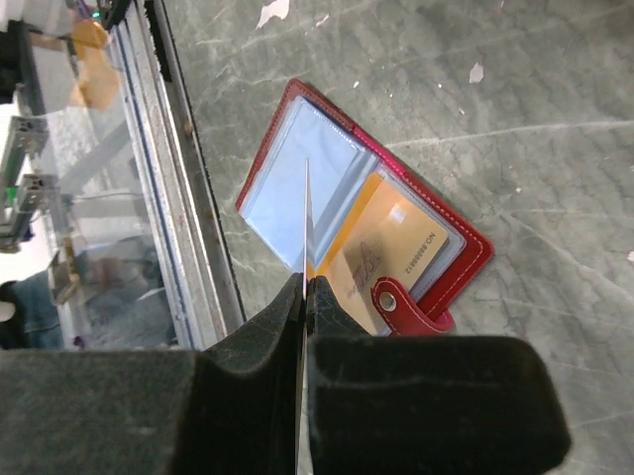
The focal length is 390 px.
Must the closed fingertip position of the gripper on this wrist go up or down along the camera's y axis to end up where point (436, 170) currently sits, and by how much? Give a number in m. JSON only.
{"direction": "up", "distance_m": 0.048}

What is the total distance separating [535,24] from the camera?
0.511ft

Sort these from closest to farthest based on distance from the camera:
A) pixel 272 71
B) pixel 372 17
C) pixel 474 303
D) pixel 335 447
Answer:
1. pixel 335 447
2. pixel 474 303
3. pixel 372 17
4. pixel 272 71

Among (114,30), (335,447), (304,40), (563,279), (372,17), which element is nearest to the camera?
(335,447)

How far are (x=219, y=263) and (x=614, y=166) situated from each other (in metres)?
0.284

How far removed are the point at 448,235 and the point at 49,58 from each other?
2.490 ft

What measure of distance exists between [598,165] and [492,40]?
0.227 feet

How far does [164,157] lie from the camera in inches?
14.92

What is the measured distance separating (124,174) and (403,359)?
49.9 centimetres

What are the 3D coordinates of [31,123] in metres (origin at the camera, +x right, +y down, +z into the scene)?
(-0.570, -0.217, 0.749)

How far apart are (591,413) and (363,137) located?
0.163 meters

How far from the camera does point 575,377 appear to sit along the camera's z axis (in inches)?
6.24

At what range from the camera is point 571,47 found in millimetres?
149

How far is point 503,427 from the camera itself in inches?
1.17

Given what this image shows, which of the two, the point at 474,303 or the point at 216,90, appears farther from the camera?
the point at 216,90

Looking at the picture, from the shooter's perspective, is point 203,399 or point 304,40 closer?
point 203,399

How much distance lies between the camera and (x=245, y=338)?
0.279 feet

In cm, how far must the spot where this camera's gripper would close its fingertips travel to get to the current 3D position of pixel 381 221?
6.6

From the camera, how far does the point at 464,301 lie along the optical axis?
0.188 metres

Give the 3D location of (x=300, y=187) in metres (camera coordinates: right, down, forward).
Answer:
(-0.015, -0.029, 0.241)

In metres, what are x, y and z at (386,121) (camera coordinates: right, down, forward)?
(0.033, -0.060, 0.207)

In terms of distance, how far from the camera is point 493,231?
0.574ft

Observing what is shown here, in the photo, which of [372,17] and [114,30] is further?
[114,30]

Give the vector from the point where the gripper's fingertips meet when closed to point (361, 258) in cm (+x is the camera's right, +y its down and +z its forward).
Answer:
(2.3, -0.4, 6.4)

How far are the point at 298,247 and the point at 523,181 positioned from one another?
0.134 m

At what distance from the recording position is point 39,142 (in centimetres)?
73.4

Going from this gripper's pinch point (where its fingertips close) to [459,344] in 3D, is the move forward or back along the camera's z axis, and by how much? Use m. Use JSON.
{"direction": "back", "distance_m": 0.115}
